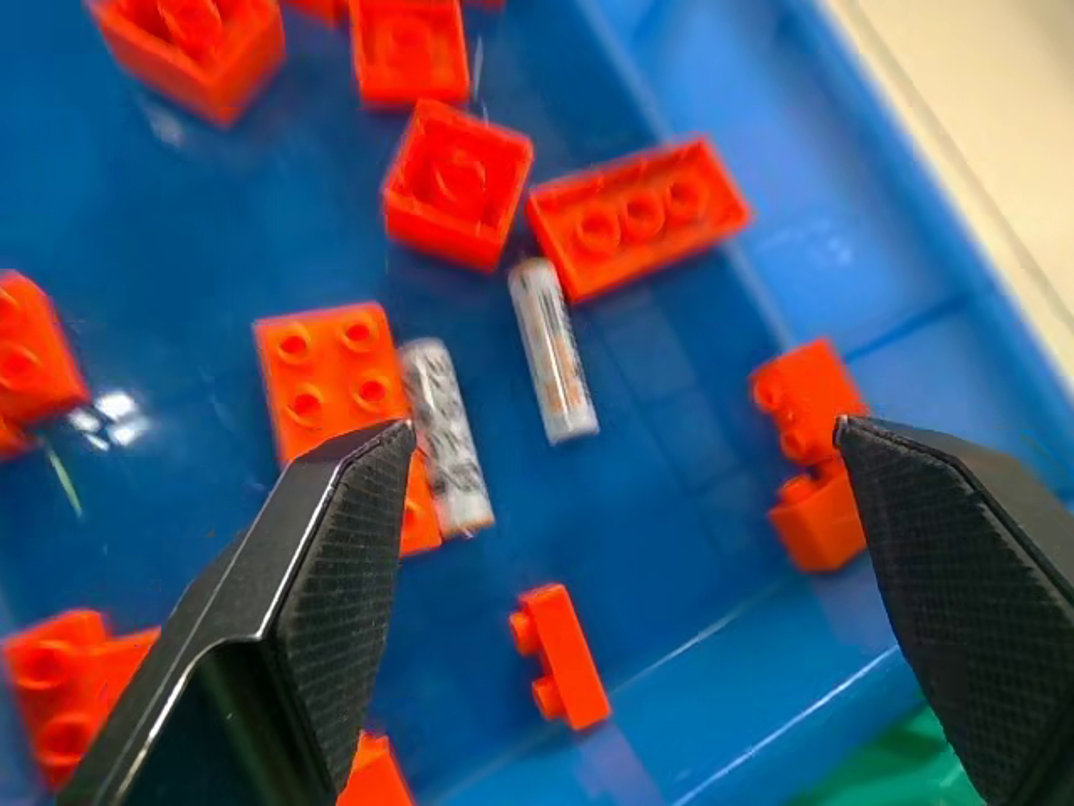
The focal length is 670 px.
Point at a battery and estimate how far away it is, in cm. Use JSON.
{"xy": [568, 412], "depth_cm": 16.3}
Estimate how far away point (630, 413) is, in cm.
17.5
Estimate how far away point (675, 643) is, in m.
0.160
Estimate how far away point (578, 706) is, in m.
0.141
